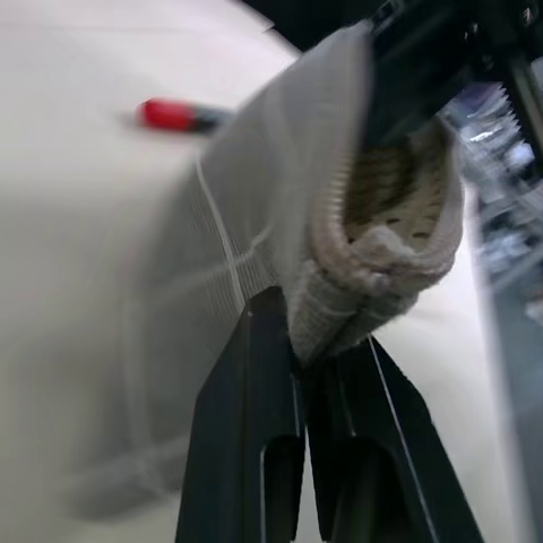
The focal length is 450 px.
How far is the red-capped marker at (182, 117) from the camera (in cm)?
27.6
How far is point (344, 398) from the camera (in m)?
0.06
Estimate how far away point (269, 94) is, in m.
0.13
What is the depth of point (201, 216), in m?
0.14
